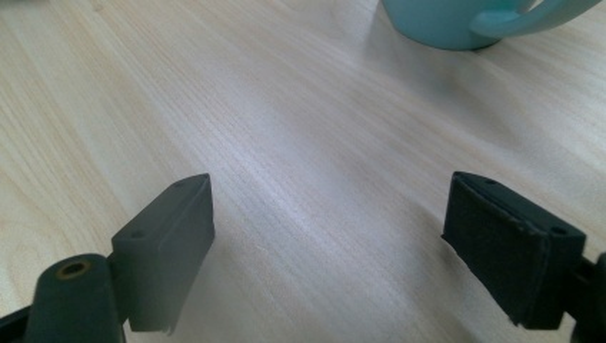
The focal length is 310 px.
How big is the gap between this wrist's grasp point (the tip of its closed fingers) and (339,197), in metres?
0.006

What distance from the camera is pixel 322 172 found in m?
0.12

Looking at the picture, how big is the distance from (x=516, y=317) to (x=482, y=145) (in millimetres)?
77

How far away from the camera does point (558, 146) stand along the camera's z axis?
125mm

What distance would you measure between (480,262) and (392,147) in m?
0.06

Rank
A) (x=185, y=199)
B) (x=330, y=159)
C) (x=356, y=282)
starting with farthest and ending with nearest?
(x=330, y=159) > (x=356, y=282) > (x=185, y=199)

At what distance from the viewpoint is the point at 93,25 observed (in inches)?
6.55

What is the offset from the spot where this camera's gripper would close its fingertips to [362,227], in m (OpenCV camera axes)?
(0.012, 0.011, -0.003)

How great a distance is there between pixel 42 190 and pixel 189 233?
8.3cm

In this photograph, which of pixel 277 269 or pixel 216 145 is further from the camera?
pixel 216 145

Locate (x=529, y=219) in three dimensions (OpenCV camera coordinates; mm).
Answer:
(48, 10, 65)

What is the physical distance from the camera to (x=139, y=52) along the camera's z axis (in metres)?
0.15

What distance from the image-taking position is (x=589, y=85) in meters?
0.14

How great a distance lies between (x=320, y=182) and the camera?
0.389 ft

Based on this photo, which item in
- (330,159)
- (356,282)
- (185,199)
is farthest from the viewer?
(330,159)

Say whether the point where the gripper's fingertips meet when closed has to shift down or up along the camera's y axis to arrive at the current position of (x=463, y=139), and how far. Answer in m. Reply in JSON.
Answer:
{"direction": "up", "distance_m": 0.022}

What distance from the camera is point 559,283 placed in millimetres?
62

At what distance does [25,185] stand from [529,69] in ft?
0.73

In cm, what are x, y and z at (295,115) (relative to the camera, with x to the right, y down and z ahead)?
(-0.3, -2.5, 13.4)

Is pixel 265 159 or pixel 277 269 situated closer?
pixel 277 269

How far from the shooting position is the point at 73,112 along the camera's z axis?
0.14 metres

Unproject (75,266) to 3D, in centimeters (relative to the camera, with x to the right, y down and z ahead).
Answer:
(-4.5, 1.9, 6.0)

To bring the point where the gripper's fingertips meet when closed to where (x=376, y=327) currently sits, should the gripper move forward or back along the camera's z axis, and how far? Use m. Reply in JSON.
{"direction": "back", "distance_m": 0.018}

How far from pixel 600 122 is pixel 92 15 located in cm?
25.5

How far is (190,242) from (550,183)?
5.10 inches

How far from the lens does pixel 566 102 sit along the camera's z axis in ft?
0.45

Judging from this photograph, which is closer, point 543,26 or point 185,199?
point 185,199
